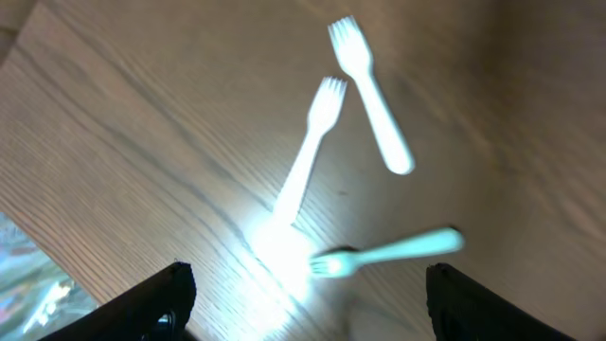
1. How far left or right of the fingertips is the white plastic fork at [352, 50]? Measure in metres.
0.048 right
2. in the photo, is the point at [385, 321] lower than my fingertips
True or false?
true
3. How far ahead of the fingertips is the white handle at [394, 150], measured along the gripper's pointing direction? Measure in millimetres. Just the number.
218
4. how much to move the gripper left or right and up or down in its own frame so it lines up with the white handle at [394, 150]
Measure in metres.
0.090 right and 0.045 down
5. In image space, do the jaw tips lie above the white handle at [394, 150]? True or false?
false
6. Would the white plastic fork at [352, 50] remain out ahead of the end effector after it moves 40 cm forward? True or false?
false
